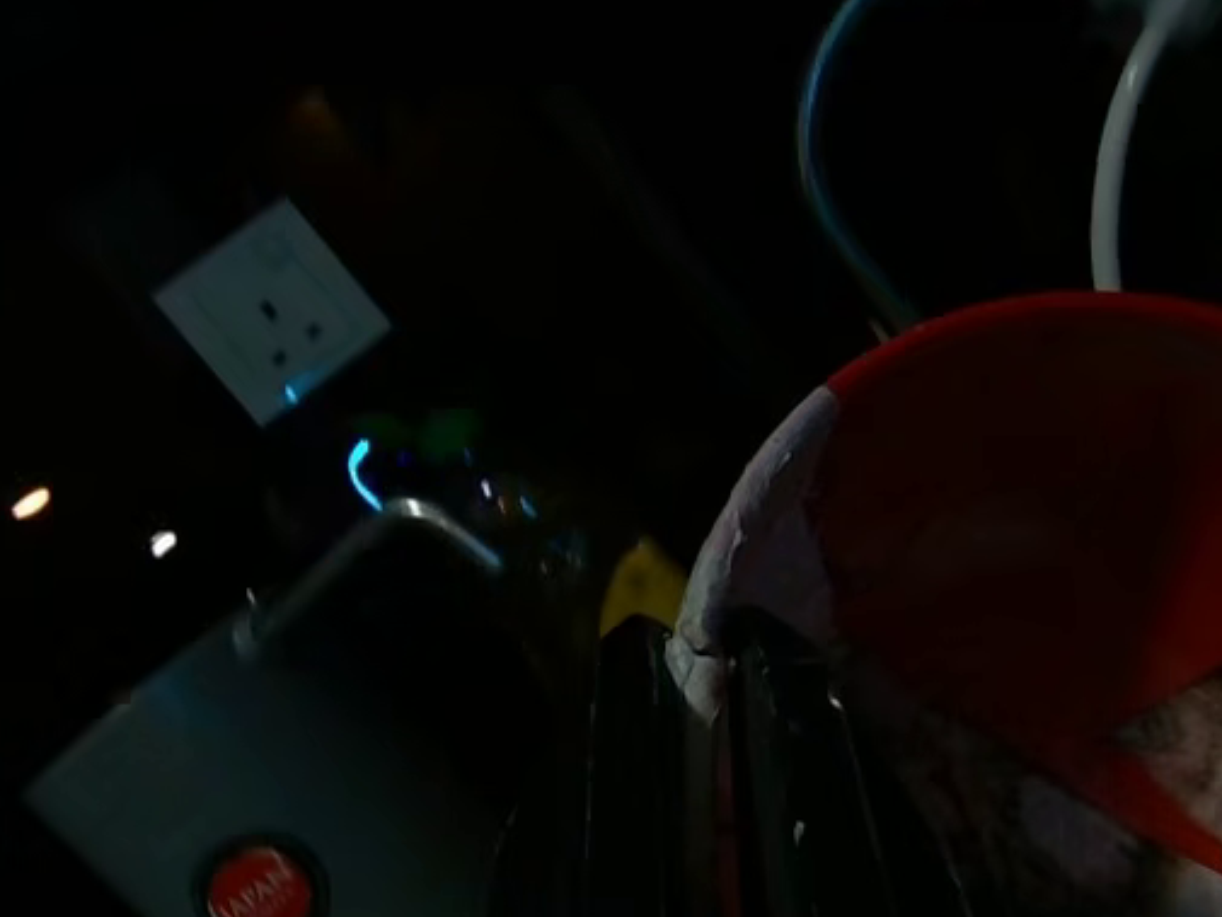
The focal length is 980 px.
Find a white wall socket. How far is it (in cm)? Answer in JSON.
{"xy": [269, 306], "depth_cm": 46.9}
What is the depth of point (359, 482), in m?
0.436
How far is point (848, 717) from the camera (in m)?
0.083
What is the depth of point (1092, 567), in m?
0.140
